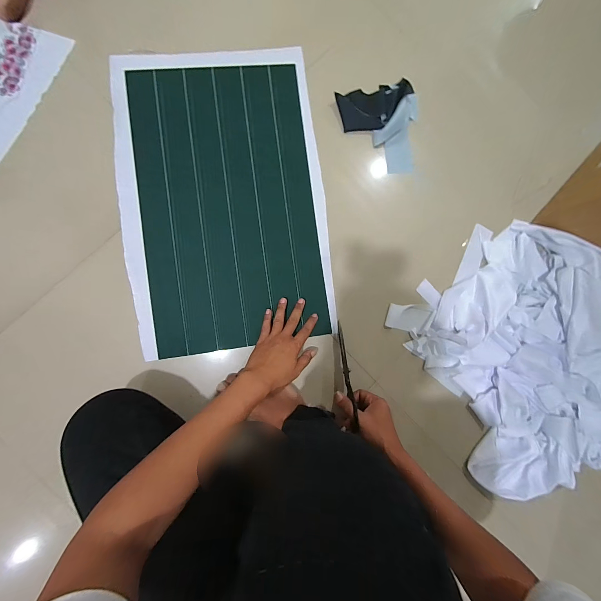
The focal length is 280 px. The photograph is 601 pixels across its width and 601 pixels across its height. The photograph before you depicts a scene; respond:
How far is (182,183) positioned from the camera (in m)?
0.591

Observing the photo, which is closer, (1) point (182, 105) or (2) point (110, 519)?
(2) point (110, 519)

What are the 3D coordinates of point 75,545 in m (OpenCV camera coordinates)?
(-0.224, 0.244, 0.281)

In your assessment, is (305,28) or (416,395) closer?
(416,395)

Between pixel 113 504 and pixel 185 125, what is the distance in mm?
662

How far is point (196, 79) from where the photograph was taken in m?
0.602

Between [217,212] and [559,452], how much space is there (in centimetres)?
86.3

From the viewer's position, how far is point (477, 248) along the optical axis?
0.638 m

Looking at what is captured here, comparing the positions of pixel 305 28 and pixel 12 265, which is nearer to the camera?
pixel 12 265

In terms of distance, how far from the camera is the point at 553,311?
586 millimetres

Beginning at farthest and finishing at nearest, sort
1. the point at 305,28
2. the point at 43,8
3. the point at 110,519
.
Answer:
1. the point at 305,28
2. the point at 43,8
3. the point at 110,519

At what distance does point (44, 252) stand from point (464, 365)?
39.63 inches

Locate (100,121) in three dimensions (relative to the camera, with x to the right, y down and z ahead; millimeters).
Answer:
(-465, -418, 655)

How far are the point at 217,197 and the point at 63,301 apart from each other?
38.2 centimetres

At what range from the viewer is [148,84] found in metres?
0.590

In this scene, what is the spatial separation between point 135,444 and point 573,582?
48.40 inches

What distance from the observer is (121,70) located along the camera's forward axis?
1.912 feet

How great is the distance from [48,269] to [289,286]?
2.018ft

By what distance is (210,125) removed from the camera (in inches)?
23.74

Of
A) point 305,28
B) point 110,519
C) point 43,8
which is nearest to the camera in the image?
point 110,519

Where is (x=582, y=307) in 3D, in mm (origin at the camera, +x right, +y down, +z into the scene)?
(557, 13, 557)

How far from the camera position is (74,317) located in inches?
23.28

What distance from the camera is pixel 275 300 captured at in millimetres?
598
